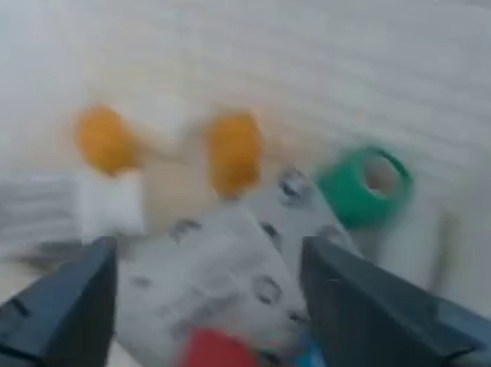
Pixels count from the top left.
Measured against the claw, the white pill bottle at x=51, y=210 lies left.
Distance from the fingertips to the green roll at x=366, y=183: 23.6 centimetres.
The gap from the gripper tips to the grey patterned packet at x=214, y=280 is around 20.6 centimetres.
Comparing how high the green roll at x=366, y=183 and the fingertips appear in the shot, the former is higher.
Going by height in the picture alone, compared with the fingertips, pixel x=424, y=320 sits lower.
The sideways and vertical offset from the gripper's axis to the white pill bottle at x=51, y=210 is 9.2 centimetres left and 7.2 centimetres down.
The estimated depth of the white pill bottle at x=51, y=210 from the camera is 31.5 centimetres.
